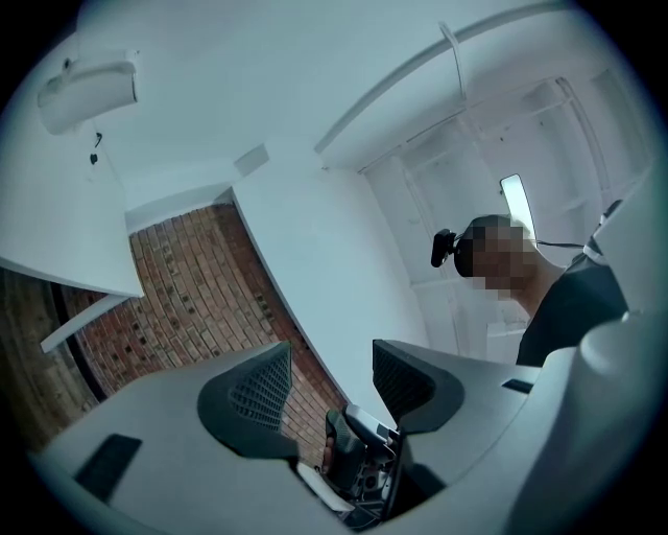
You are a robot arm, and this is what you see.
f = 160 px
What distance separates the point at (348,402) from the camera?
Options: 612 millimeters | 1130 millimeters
1130 millimeters

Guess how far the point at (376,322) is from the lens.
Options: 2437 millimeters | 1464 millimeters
1464 millimeters

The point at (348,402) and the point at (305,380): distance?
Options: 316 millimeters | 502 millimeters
502 millimeters

